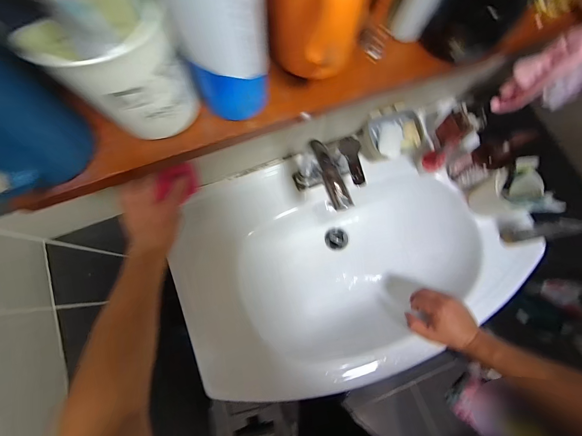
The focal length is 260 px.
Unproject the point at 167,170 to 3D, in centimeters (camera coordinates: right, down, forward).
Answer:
(-19.8, -7.6, 41.2)

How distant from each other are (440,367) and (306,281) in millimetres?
1090

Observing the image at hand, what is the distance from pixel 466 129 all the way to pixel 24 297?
90.9 cm

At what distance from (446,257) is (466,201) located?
0.442 ft

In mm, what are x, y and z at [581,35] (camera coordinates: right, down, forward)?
(455, -286, 403)

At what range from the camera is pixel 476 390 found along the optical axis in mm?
1216

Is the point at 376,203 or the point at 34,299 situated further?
the point at 376,203

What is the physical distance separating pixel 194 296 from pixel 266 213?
24.1cm

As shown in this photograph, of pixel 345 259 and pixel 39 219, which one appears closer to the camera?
pixel 39 219

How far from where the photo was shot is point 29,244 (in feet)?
1.65

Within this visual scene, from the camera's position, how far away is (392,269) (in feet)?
2.22

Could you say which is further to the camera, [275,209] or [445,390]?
[445,390]

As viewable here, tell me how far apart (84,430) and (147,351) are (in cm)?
9.7

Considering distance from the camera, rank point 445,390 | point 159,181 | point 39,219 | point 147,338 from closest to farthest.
point 147,338 → point 159,181 → point 39,219 → point 445,390

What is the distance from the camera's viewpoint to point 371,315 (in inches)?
24.89

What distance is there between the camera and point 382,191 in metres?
0.67

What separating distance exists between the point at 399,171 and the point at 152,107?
575mm

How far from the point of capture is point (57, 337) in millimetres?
488

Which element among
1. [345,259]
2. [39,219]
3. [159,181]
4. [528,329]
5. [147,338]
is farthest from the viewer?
[528,329]

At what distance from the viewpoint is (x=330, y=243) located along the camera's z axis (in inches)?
28.24

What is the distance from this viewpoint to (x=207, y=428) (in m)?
0.87

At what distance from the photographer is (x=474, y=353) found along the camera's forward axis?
1.436 feet

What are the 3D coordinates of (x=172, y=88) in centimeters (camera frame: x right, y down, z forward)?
(-8.8, -9.6, 19.0)
